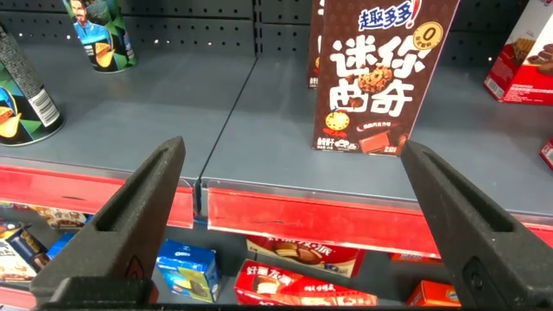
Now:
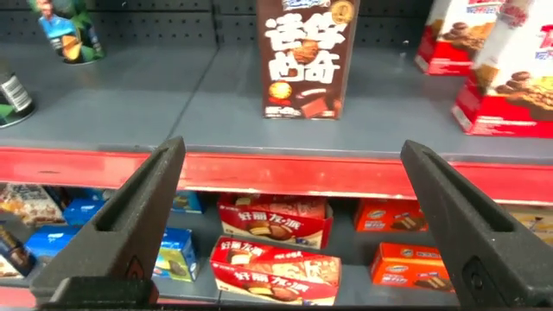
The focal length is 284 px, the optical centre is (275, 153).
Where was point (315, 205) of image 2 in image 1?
hidden
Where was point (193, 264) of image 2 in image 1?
[215, 286]
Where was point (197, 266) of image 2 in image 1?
[219, 287]
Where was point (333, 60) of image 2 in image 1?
[405, 91]
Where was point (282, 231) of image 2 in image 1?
[312, 255]
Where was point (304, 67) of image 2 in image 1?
[370, 97]
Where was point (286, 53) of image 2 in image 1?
[350, 81]
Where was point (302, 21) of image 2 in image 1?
[376, 44]
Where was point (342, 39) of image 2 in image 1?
[421, 67]
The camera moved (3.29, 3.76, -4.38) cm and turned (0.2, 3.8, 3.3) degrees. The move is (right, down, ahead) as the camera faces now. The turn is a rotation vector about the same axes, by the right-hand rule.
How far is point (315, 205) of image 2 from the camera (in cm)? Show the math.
Same point in image 1: hidden, so can't triangulate
Estimated depth ~ 62.1 cm
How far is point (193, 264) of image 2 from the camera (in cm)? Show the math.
Same point in image 1: (215, 286)
Lens distortion: small
Corrected for the turn = (215, 286) rotated by (-0.2, -3.8, -3.3) degrees = (203, 293)
Disparity in y = 293 - 264 = 29 px
Pixels from centre = 293 - 153 = 140 px
Depth = (focal length * move down - pixels from centre * move ahead) / disparity = (284 * 3.76 - 140 * (-4.38)) / 29 = (1067.84 - (-613.2)) / 29 = 1681.04 / 29 = 58.0 cm
